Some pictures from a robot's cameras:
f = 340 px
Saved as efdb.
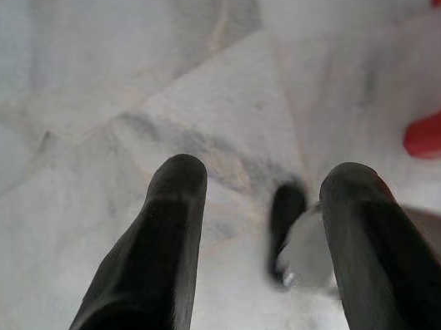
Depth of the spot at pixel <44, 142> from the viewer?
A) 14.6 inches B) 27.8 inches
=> B
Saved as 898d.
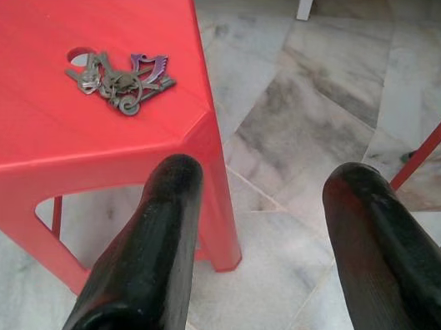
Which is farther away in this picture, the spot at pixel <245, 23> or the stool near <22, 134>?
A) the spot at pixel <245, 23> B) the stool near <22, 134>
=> A
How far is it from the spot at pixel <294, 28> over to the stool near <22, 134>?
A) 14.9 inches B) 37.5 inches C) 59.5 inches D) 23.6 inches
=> B
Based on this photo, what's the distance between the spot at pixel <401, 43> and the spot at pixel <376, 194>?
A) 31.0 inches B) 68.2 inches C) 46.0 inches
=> C
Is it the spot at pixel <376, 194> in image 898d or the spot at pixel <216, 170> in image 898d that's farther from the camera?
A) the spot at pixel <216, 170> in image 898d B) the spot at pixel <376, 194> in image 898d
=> A
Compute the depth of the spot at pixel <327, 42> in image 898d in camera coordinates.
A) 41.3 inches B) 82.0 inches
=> A
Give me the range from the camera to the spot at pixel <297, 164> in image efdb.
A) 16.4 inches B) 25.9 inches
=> B
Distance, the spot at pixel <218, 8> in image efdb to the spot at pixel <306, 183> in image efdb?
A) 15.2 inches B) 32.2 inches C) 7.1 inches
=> A
